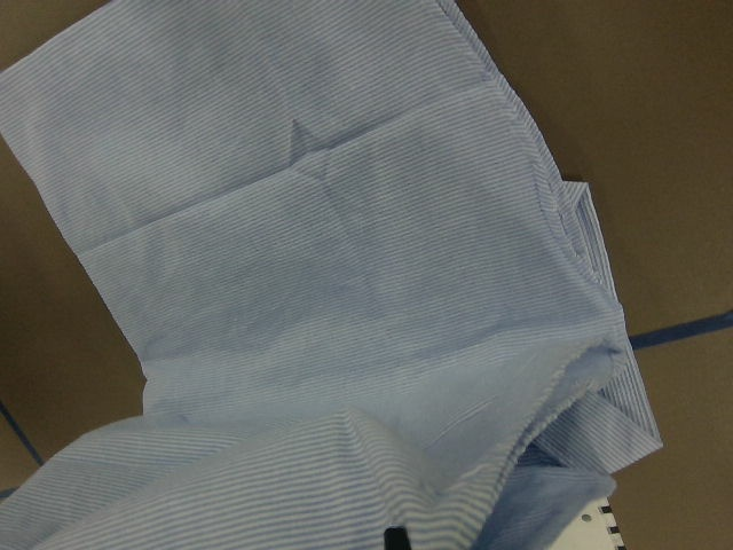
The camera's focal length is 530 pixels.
The surface at x=423, y=465 and the surface at x=94, y=417: which is further from the camera? Tell me briefly. Looks like the surface at x=94, y=417.
